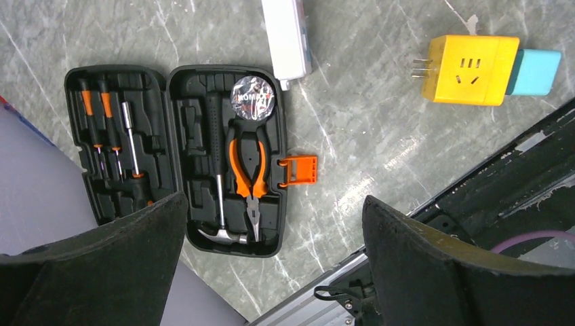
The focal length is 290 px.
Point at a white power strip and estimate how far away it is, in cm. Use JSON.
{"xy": [284, 16], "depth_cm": 25.8}
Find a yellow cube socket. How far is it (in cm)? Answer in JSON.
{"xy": [466, 73], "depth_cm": 26.1}
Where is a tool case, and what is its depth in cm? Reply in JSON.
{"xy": [168, 102], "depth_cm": 35.9}
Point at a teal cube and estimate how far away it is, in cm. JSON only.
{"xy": [536, 64], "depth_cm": 26.3}
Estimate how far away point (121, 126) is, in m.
0.392
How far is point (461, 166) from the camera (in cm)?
34.4
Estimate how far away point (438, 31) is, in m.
0.305
